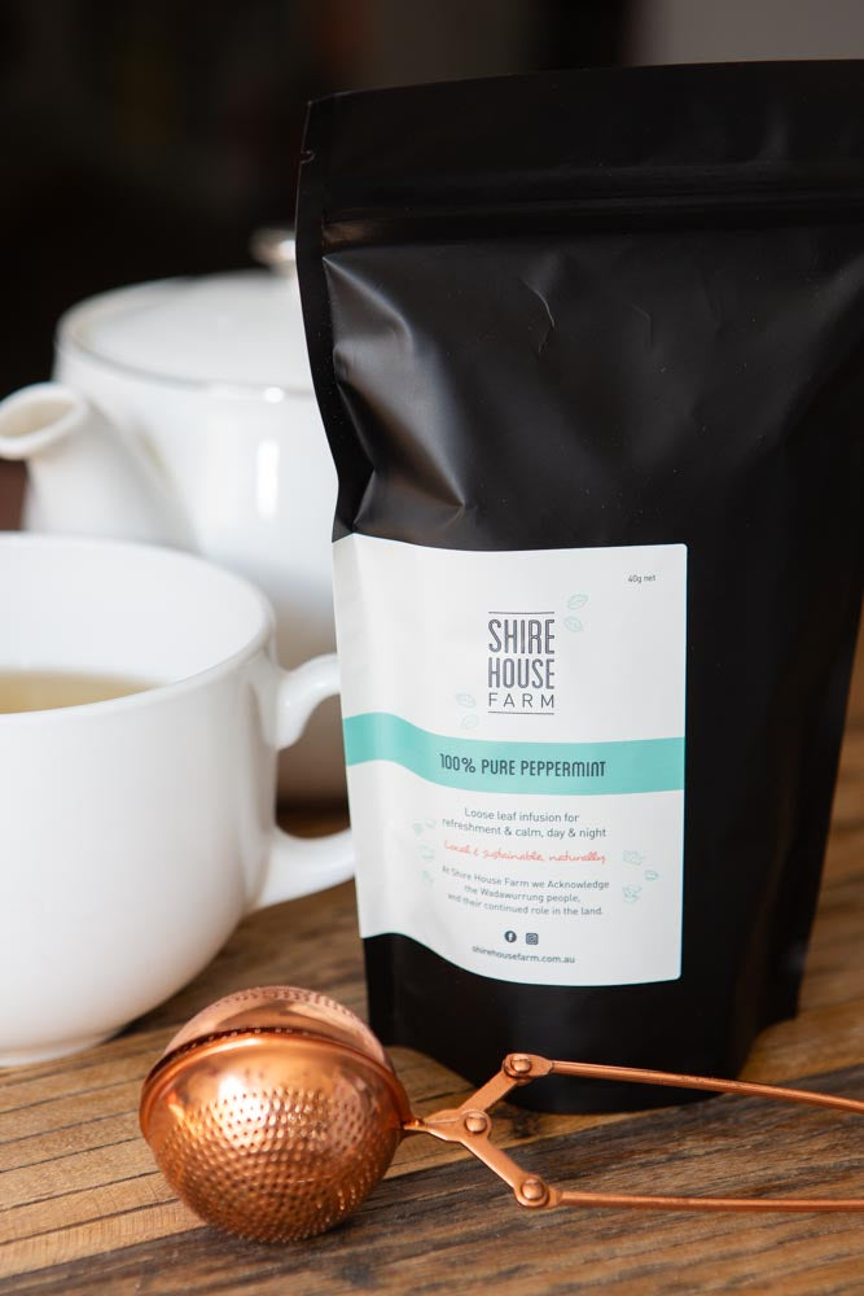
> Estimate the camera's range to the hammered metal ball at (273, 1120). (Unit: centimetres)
Roughly 41.2 centimetres
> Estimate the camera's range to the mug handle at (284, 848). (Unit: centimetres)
Roughly 51.2 centimetres
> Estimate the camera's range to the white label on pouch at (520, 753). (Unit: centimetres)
Roughly 44.8 centimetres
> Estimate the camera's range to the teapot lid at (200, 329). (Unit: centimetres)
Roughly 58.3 centimetres
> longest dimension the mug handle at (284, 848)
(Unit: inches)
Roughly 2.2 inches
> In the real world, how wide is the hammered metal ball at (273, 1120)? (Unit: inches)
Roughly 2.0 inches
